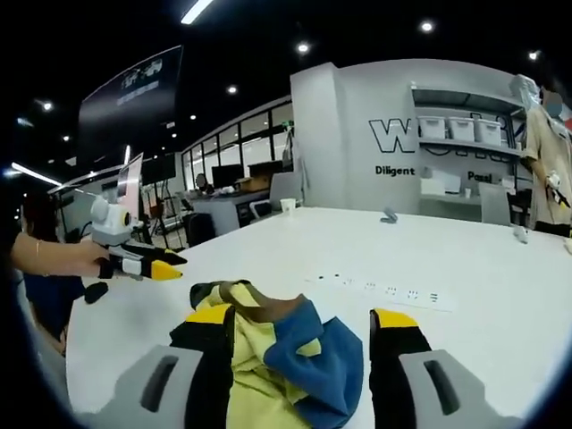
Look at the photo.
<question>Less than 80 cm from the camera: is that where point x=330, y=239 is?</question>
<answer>Yes.</answer>
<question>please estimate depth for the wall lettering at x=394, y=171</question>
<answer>Roughly 215.8 cm.</answer>
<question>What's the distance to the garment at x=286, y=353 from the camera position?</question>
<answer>Roughly 12.4 cm.</answer>
